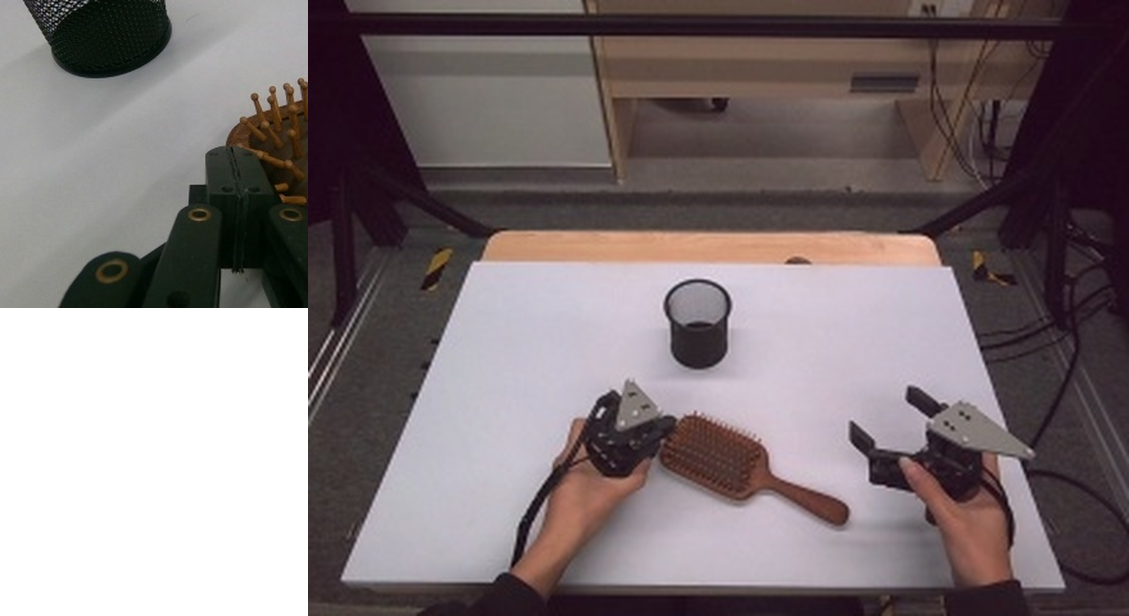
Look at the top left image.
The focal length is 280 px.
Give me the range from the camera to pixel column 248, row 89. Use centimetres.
It's roughly 15.4 centimetres from the lens.

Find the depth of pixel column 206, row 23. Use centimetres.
About 19.5 centimetres.

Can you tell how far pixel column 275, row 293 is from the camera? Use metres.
Roughly 0.068 metres from the viewpoint.

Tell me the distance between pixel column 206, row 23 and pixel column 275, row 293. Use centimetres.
Roughly 18.2 centimetres in a straight line.

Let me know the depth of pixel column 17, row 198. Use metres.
The camera is 0.146 metres from pixel column 17, row 198.

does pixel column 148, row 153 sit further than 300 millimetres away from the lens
No.

